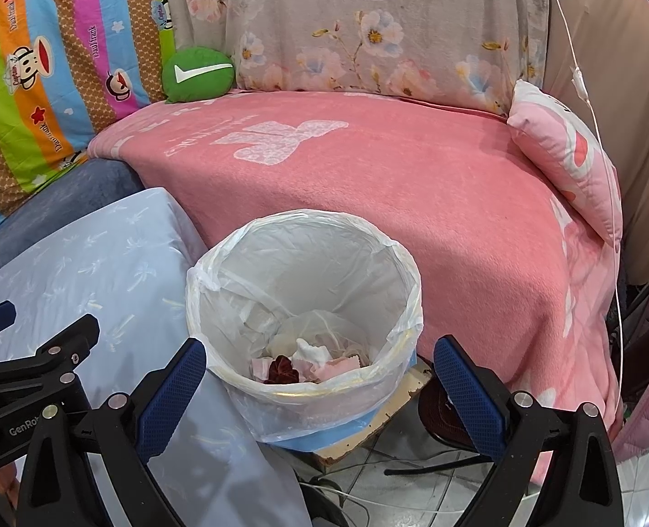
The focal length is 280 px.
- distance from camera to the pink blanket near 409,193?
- 367 millimetres
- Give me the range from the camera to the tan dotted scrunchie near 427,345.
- I'd need a view that shows the tan dotted scrunchie, and this one doesn't.
